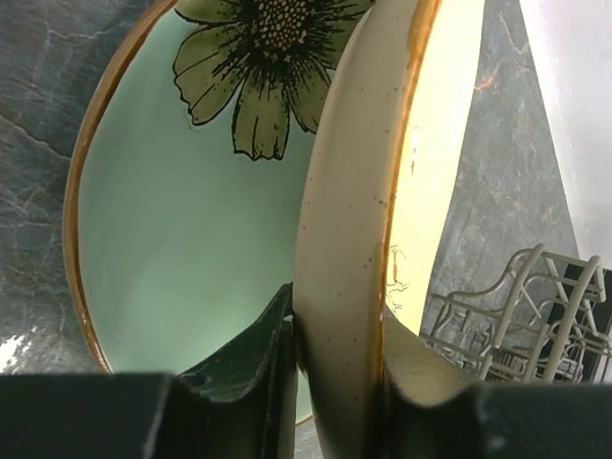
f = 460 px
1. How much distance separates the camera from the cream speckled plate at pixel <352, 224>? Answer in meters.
Approximately 0.093 meters.
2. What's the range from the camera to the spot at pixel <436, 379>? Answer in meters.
The depth is 0.072 meters.
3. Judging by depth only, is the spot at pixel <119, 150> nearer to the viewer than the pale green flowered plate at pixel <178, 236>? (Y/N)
Y
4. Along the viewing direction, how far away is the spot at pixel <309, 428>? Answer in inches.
Roughly 10.3 inches from the viewpoint.
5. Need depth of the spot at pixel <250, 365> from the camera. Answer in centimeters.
I'd estimate 8.3 centimeters.
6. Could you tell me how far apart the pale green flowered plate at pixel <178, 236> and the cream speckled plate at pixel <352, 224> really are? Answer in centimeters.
Around 8.3 centimeters.
